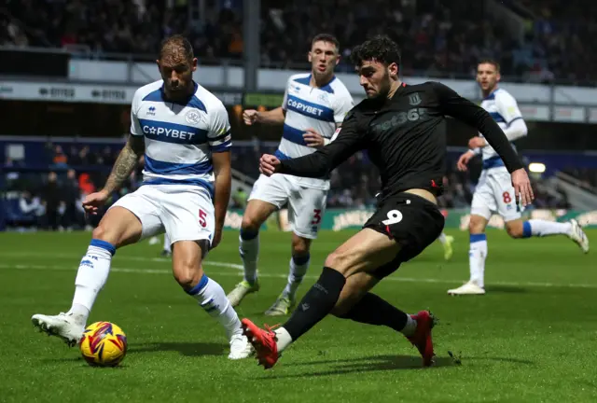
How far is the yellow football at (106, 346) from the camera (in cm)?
1051.6
